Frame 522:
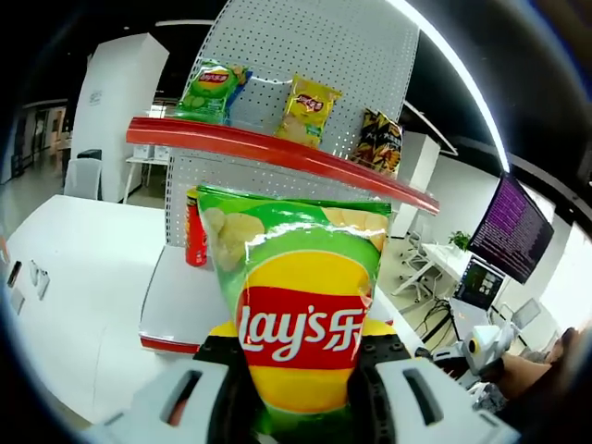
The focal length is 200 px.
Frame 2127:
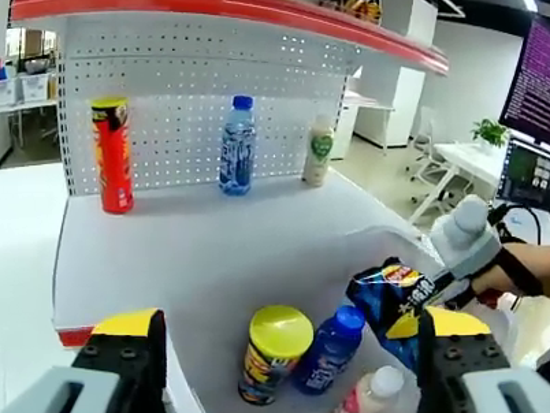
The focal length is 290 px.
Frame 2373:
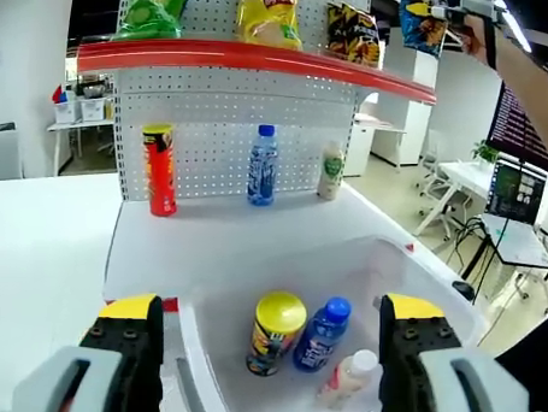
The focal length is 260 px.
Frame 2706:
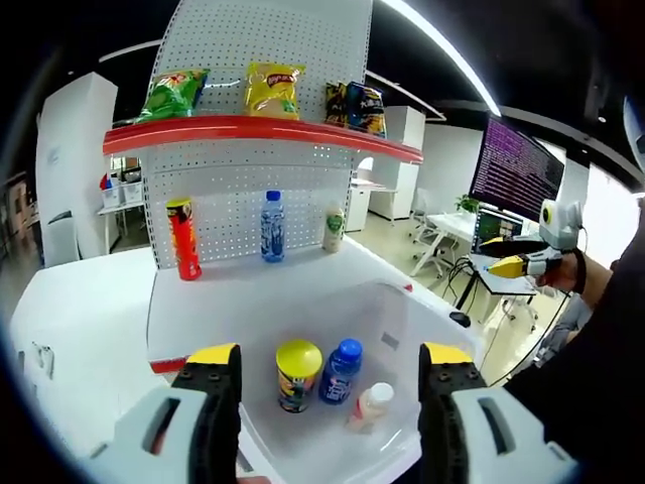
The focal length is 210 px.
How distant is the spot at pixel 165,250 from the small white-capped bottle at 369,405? ~647 millimeters
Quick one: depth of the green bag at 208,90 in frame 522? ~295 millimeters
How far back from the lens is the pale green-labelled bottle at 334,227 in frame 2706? ~696 millimeters
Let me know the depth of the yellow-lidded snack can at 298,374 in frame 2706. ~264 millimeters
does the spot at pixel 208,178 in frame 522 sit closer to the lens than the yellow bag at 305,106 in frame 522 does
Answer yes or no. No
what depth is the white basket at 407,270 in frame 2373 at ~434 millimeters
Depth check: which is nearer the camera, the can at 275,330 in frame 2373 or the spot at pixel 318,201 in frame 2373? The can at 275,330 in frame 2373
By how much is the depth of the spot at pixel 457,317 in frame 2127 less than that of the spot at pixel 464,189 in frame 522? 3432 millimeters
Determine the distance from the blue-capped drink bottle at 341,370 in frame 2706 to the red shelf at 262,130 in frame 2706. ~409 millimeters
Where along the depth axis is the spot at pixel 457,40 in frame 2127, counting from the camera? ~3712 millimeters
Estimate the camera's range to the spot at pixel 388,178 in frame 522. ~345 millimeters
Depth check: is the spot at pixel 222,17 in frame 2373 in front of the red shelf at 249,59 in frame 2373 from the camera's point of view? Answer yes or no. No
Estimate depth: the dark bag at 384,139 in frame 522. ~505 millimeters
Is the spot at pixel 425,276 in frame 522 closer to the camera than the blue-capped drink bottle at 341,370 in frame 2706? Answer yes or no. No
